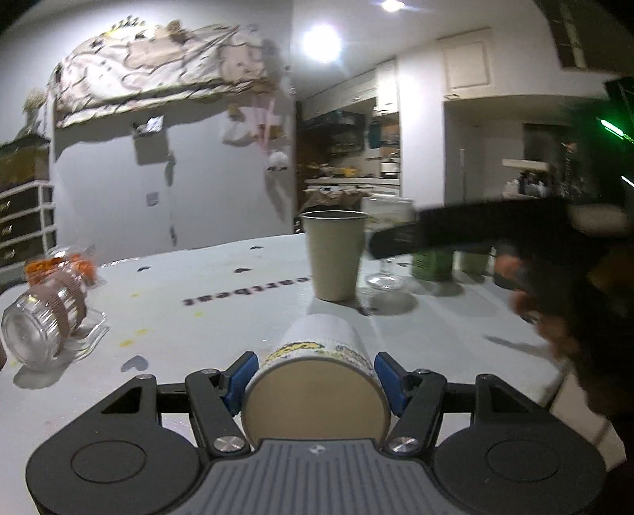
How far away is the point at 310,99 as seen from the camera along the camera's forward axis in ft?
10.191

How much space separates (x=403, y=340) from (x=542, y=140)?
7.110 feet

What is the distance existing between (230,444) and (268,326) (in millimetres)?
254

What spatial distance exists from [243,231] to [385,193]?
147.3cm

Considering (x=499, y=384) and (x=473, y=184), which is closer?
(x=499, y=384)

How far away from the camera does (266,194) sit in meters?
1.342

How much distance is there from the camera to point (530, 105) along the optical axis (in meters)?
1.167

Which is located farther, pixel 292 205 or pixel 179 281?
pixel 292 205

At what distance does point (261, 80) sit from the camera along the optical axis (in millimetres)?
1083

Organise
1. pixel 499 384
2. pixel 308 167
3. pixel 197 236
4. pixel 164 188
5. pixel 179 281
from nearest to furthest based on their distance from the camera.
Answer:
pixel 499 384
pixel 179 281
pixel 164 188
pixel 197 236
pixel 308 167

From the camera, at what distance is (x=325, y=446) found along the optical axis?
0.196 ft

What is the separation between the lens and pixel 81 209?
0.940 metres

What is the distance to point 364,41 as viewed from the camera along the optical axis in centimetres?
157.2

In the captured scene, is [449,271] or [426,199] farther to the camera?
[426,199]

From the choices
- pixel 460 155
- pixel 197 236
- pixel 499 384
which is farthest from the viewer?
pixel 460 155

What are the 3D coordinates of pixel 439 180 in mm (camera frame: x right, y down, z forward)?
(846, -757, 1822)

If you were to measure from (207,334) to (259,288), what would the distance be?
139 millimetres

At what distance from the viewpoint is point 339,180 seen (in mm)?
2934

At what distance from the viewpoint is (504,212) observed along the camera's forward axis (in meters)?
0.128

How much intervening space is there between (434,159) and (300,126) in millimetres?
2175

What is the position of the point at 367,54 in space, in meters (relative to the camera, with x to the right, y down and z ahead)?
(0.415, -1.899, 1.801)

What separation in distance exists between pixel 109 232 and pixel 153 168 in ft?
1.108

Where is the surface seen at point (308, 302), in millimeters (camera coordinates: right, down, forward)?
(-9, 16, 372)
